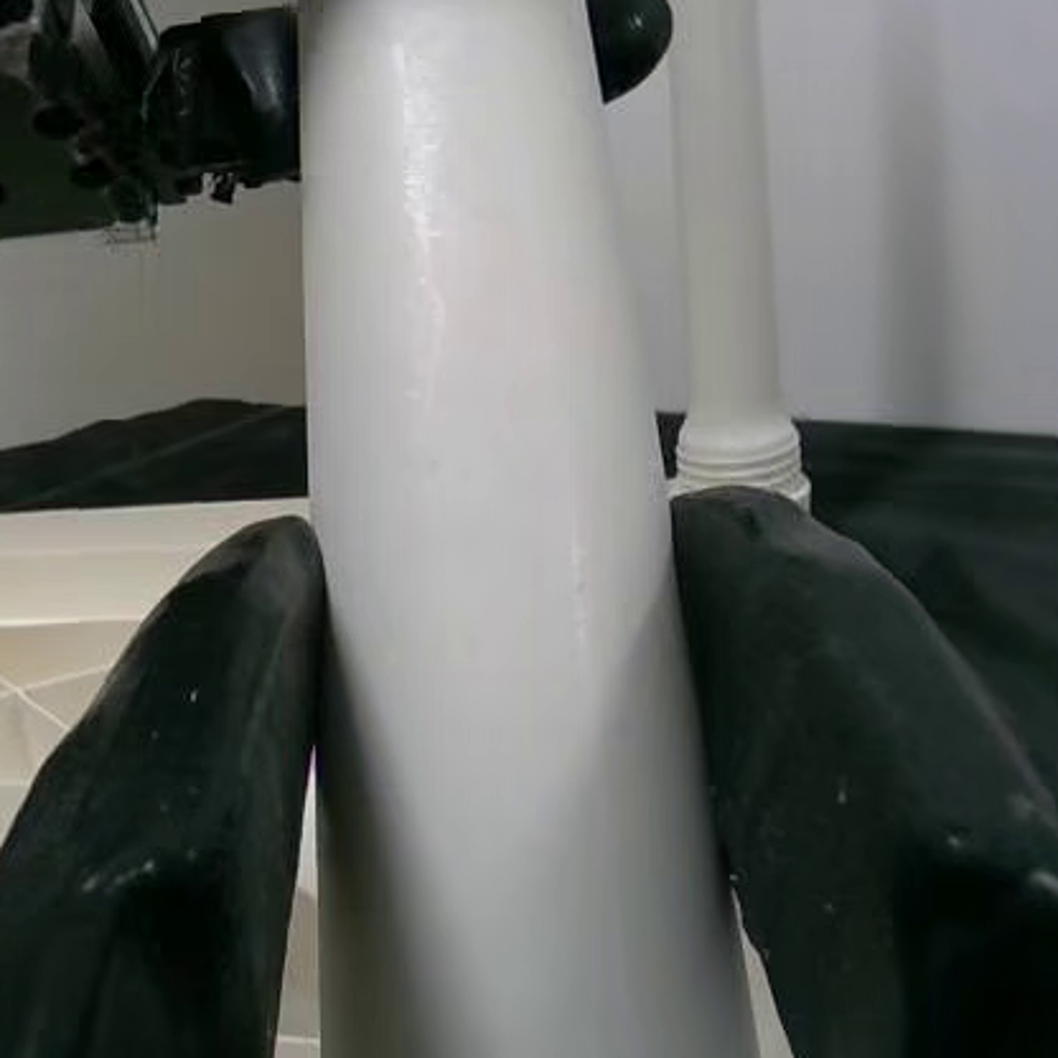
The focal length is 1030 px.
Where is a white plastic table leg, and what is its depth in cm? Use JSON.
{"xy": [525, 916], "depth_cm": 7.5}
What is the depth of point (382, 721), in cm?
8.2
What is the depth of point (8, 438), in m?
0.846
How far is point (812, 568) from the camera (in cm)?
7.3
